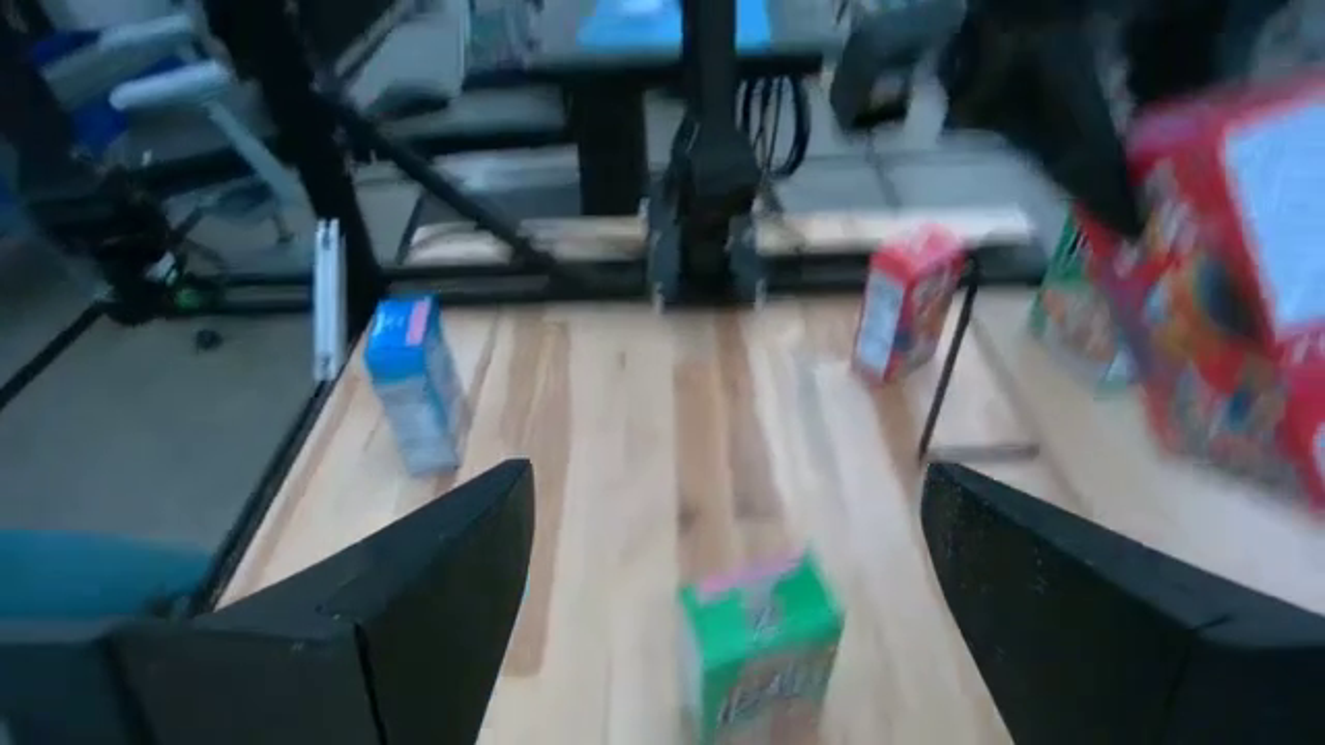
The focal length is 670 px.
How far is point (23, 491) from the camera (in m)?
1.652
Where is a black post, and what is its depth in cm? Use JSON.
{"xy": [700, 168], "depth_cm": 61.5}
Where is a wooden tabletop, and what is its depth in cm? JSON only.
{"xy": [620, 456], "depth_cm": 56.0}
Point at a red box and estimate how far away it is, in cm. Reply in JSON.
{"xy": [907, 305], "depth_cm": 55.9}
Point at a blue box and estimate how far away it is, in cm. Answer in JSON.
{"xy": [415, 381], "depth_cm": 48.9}
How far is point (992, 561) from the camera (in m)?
0.086
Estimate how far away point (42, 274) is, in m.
2.423
